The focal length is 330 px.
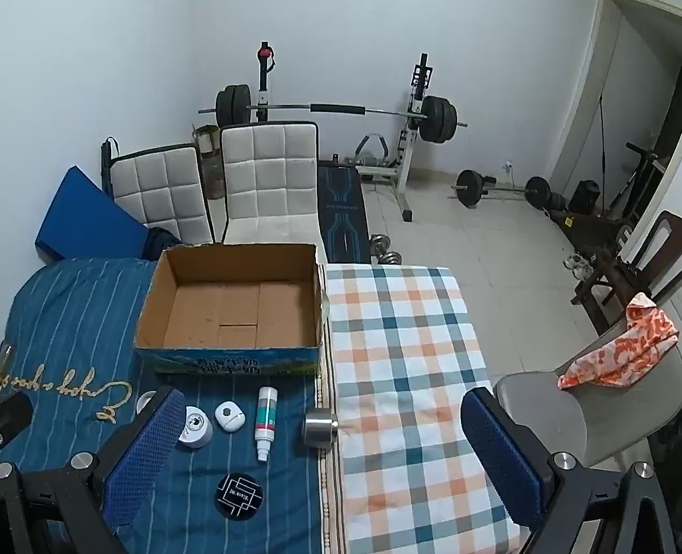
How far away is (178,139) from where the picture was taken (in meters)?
1.668

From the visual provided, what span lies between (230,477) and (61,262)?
2.447ft

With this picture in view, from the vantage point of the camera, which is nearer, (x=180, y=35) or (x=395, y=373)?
(x=395, y=373)

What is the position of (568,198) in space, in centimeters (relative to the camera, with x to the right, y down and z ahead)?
(231.5, -82.4, 270.8)

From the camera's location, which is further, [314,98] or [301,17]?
[314,98]

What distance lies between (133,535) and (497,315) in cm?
185.9

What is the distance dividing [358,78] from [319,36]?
15.96 inches

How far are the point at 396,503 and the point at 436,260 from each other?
1.662m

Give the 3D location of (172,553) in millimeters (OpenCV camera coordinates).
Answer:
(-259, 432, 327)

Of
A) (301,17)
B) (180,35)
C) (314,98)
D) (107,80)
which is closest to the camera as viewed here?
(107,80)

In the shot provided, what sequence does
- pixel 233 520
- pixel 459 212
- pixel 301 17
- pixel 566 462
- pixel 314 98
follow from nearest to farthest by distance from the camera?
pixel 566 462, pixel 233 520, pixel 301 17, pixel 314 98, pixel 459 212

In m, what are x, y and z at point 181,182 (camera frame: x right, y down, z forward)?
(-0.590, -0.360, 1.095)

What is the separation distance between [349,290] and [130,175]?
944 mm

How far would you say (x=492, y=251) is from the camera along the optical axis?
209.9 cm

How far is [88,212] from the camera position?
2.689 ft

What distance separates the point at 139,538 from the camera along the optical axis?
32.9 centimetres

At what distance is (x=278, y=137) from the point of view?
1209 mm

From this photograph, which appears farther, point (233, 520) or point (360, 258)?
point (360, 258)

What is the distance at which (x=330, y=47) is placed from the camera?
1.788m

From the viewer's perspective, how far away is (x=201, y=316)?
0.658m

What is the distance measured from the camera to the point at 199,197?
1147 mm

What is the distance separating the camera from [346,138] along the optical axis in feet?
7.461

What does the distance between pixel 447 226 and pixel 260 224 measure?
1388 millimetres
